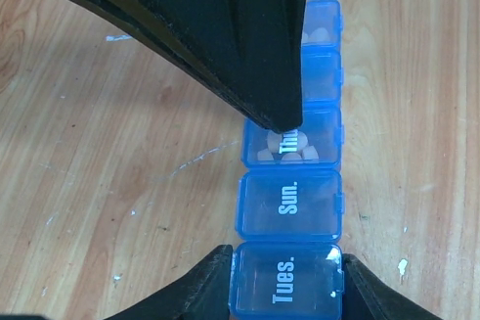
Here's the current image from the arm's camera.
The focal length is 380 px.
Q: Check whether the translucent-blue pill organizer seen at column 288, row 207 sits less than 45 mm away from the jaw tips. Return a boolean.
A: true
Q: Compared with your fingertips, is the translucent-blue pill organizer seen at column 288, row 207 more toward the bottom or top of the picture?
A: top
